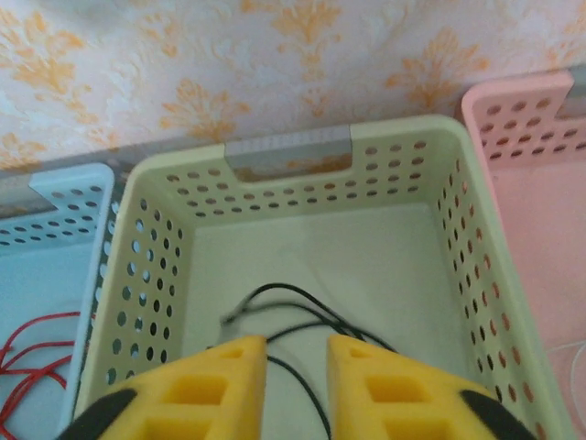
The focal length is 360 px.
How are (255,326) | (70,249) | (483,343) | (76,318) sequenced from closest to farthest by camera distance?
(483,343) < (255,326) < (76,318) < (70,249)

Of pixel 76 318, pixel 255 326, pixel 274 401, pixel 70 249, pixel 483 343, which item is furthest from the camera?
pixel 70 249

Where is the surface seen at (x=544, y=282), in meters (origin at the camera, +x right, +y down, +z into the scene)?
(0.163, 0.043, 0.233)

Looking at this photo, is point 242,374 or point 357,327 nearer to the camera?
point 242,374

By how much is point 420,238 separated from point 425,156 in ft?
0.211

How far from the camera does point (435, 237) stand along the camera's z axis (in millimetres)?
258

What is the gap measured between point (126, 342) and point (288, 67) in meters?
0.180

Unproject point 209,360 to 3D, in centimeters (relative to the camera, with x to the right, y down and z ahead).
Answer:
(-1.8, 3.0, 7.5)

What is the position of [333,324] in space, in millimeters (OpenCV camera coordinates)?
(25, 72, 240)

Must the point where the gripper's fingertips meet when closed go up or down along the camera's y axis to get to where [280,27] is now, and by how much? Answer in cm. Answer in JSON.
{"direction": "up", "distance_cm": 13.1}

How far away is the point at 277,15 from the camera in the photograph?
0.173m

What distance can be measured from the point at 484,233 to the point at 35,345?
322 millimetres

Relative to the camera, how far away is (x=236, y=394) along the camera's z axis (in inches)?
2.46

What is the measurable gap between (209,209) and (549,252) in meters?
0.243

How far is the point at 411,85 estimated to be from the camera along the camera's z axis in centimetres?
21.8

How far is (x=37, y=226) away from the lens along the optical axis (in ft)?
0.929

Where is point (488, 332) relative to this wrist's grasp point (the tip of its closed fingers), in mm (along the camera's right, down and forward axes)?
(101, 25, 93)

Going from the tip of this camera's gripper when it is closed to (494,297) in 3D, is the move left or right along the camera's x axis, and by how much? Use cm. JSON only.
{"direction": "right", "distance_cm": 9.8}

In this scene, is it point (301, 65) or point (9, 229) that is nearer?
point (301, 65)

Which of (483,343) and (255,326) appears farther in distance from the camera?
(255,326)

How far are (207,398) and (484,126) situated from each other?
24.0 cm

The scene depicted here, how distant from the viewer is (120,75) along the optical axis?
0.196 meters

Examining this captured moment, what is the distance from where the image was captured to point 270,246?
278 mm

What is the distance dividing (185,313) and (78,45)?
0.594 feet

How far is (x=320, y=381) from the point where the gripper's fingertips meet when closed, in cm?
15.4

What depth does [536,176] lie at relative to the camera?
0.268m

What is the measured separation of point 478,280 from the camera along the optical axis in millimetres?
193
